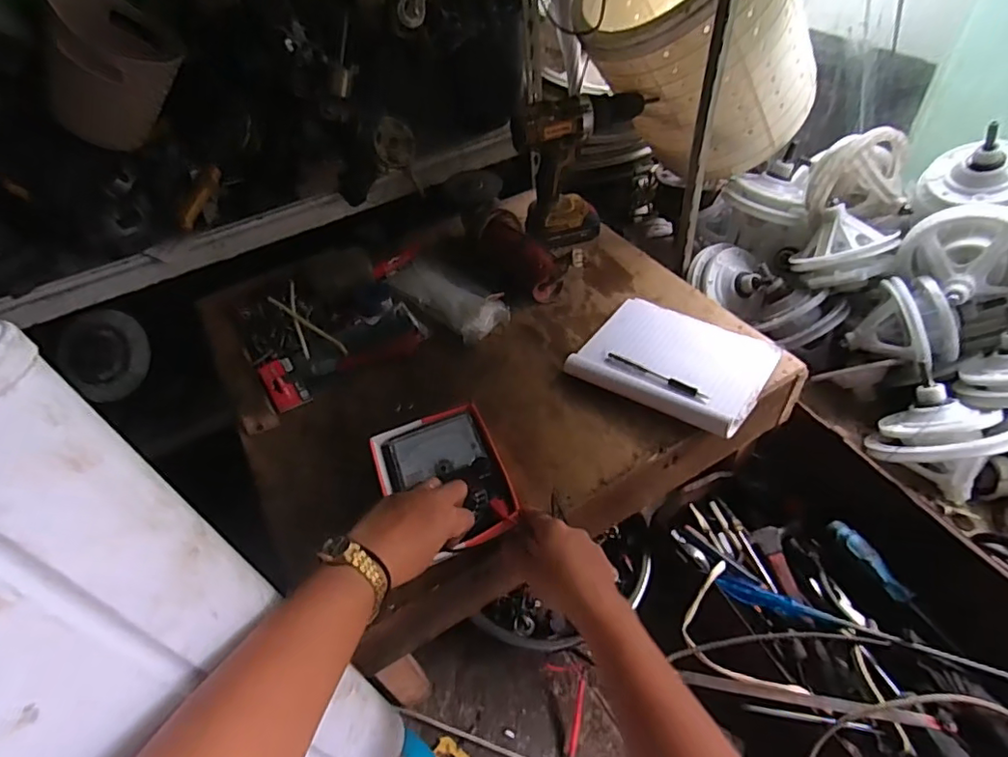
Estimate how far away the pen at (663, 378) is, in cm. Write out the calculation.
Edges: (606, 354), (707, 399)
Actual size across the line of sight ≈ 13.8 cm
Size in the image = √((707 - 606)² + (399 - 354)²) = 111 px
Focal length ≈ 560 px
Depth = focal length × actual size / size in the image = 560 × 13.8 / 111 = 69.6 cm
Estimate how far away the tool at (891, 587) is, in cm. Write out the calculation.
Edges: (827, 524), (955, 651)
Actual size across the line of sight ≈ 22.2 cm
Size in the image = √((955 - 827)² + (651 - 524)²) = 180 px
Depth = focal length × actual size / size in the image = 560 × 22.2 / 180 = 69.1 cm
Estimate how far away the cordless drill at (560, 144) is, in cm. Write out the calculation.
Edges: (641, 94), (527, 232)
Actual size across the line of sight ≈ 28.0 cm
Size in the image = √((641 - 527)² + (232 - 94)²) = 179 px
Depth = focal length × actual size / size in the image = 560 × 28.0 / 179 = 87.6 cm
